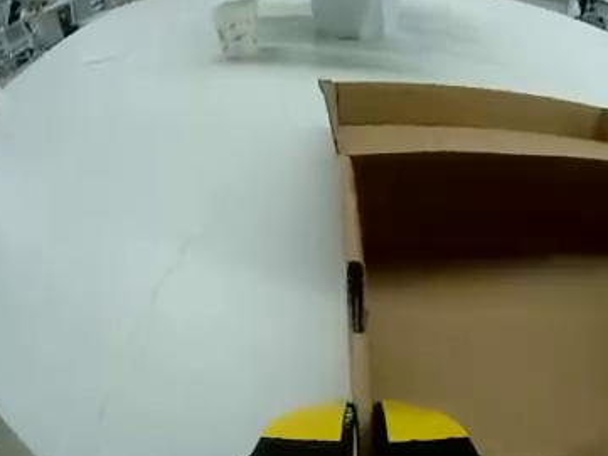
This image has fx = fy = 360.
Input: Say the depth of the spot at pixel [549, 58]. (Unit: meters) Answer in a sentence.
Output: The distance between the lens and the spot at pixel [549, 58] is 0.444 m.
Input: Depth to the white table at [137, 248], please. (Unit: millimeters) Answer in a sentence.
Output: Looking through the camera, the white table at [137, 248] is about 263 mm away.
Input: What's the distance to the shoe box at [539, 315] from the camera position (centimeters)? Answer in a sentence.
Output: In this image, the depth of the shoe box at [539, 315] is roughly 18.1 cm.
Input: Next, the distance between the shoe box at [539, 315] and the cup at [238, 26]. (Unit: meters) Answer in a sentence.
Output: Going straight from the shoe box at [539, 315] to the cup at [238, 26] covers 0.488 m.
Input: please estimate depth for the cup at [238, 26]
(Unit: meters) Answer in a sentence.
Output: The distance between the lens and the cup at [238, 26] is 0.439 m.
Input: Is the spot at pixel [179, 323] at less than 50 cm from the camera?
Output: Yes
